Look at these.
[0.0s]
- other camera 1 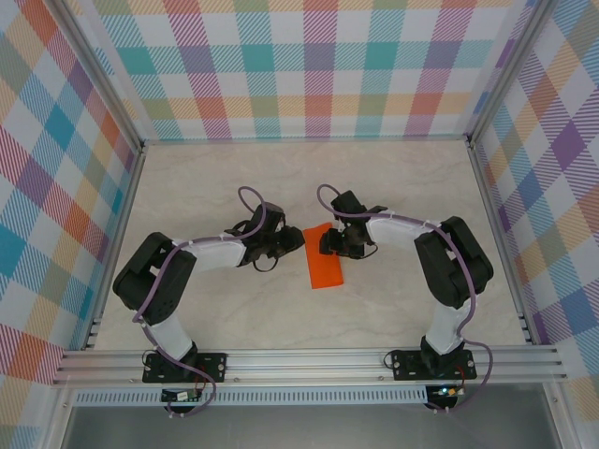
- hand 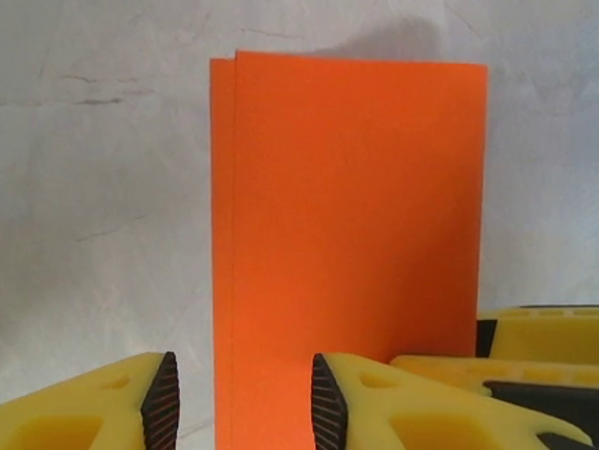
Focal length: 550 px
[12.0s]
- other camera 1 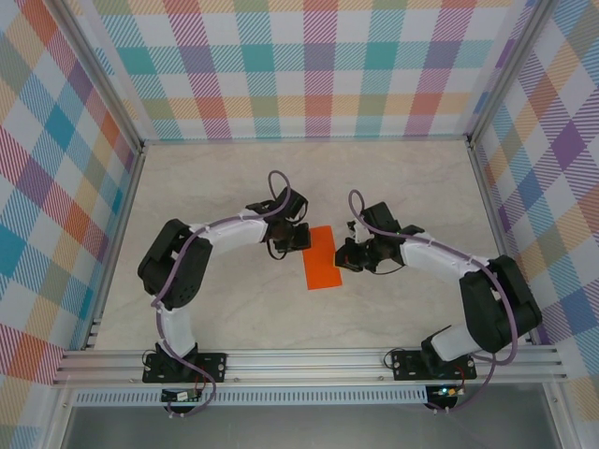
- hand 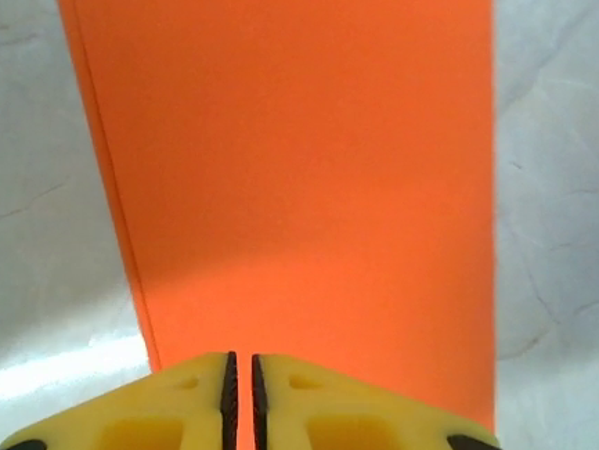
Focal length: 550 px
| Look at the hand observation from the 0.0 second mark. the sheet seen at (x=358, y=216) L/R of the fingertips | right |
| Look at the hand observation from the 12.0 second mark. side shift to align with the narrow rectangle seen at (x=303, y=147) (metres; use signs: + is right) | +0.013 |
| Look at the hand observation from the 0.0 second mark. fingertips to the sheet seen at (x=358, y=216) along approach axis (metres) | 0.064 |
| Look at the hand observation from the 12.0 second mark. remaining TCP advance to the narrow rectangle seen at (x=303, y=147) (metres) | 0.041 |
